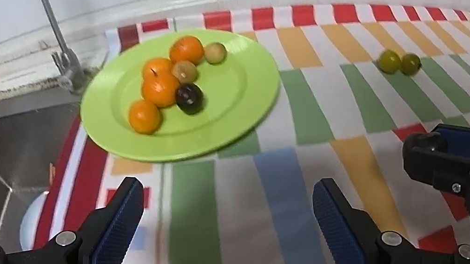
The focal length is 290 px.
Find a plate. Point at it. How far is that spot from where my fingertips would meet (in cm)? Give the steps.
Where the fingertips would meet: at (227, 181), depth ≈ 13.1 cm
Plate: at (240, 88), depth ≈ 30.4 cm
Ahead = object depth - fingertip depth = 30.4 - 13.1 = 17.3 cm
Right of the fingertips ≈ 1.3 cm
Down from the fingertips ≈ -5.5 cm
Total distance = sqrt(ahead^2 + right^2 + down^2) = sqrt(17.3^2 + 1.3^2 + (-5.5)^2) = 18.2 cm
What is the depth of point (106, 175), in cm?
24.2
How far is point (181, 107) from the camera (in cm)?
27.3
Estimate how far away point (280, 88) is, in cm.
30.8
